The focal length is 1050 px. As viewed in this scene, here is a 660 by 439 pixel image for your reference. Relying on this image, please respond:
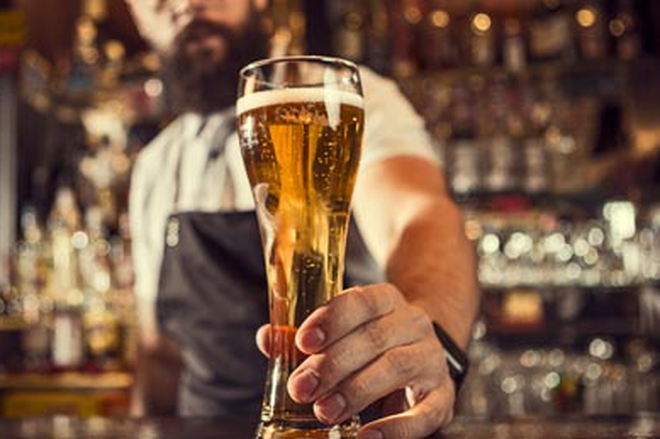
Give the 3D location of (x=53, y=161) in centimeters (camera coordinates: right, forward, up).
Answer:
(-109, 410, 23)

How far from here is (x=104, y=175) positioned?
155 inches

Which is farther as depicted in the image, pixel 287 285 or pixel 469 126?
pixel 469 126

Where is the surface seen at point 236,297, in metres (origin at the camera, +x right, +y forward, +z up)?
(-0.16, 1.75, -0.13)

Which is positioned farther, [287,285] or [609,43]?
[609,43]

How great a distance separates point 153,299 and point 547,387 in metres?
1.72

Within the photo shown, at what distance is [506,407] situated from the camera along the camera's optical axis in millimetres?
3367

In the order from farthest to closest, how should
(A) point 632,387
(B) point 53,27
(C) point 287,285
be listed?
(B) point 53,27
(A) point 632,387
(C) point 287,285

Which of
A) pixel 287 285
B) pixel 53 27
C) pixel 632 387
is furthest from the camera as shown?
pixel 53 27

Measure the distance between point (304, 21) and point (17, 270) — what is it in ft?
4.46

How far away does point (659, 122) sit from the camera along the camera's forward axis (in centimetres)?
368

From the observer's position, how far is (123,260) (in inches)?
149

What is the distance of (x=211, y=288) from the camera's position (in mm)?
1771

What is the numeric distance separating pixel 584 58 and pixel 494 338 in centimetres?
102

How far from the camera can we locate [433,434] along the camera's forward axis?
2.98 feet

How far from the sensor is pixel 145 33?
2.04m

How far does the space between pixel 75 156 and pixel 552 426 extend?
335cm

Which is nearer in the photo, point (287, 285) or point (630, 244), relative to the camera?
point (287, 285)

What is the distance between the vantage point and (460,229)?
4.94 ft

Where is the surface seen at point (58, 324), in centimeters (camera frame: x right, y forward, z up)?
(-93, 361, -36)

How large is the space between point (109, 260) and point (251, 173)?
3.09m

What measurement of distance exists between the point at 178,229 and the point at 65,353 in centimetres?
194

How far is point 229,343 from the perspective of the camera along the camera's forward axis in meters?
1.73
